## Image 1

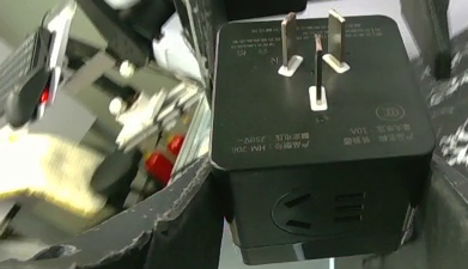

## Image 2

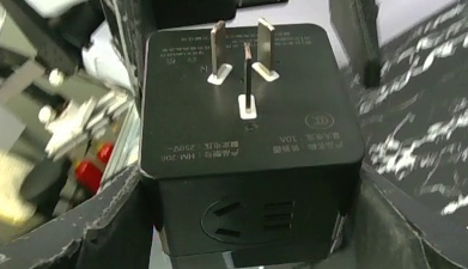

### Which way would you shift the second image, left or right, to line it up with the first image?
right

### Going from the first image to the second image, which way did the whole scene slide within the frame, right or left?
left

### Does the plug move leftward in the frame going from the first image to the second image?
yes

